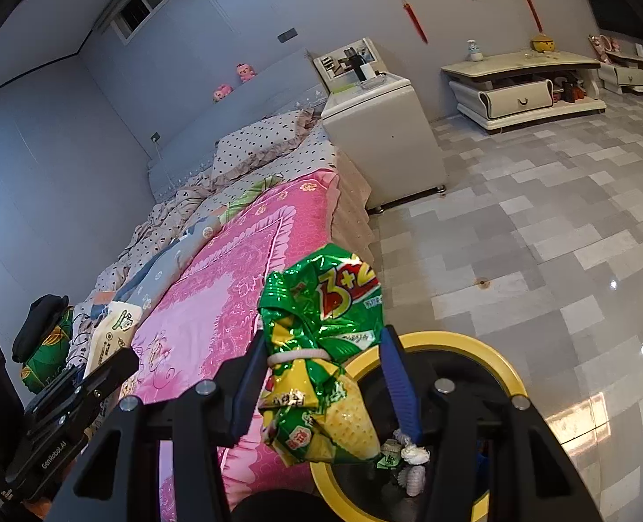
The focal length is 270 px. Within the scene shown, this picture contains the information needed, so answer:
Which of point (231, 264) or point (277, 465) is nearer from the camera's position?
point (277, 465)

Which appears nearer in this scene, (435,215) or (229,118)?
(435,215)

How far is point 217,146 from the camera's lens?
6.383 feet

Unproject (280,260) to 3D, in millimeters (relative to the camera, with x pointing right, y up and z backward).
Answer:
(-83, 1, -549)

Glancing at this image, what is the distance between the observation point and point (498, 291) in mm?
761

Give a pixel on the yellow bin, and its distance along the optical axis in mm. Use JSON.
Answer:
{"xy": [491, 351], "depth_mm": 266}

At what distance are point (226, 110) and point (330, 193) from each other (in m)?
1.740

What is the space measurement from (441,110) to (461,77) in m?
0.499

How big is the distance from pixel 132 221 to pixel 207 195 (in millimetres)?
1007

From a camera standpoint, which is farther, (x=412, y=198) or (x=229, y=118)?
(x=229, y=118)

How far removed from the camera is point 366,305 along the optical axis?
120 millimetres

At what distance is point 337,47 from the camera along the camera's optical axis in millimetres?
1668

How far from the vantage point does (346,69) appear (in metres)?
1.616

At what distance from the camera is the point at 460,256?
0.948m

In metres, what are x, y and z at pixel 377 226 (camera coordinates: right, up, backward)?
(0.281, 0.175, -1.343)

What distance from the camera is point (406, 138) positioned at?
1.101 metres

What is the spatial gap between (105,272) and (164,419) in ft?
7.128

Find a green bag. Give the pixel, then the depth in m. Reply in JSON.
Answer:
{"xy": [324, 320], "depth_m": 0.119}

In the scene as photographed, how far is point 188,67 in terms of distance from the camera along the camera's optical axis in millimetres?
1799
